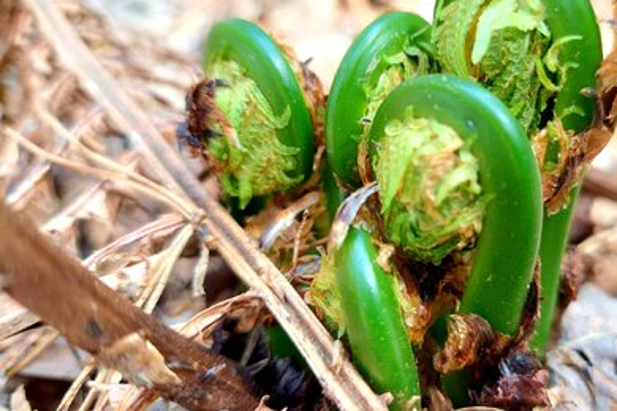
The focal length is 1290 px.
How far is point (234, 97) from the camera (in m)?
0.281
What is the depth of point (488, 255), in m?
0.255
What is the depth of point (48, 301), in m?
0.224
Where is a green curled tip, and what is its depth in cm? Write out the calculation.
Pixel: (495, 185)
Opposite edges: (442, 75), (518, 324)
Apparent size = √((518 - 442)² + (324 - 75)²) = 260 px
Actual size ≈ 5.0 cm
Distance from the camera = focal length · actual size / apparent size = 1290 · 5.0 / 260 = 24.8 cm
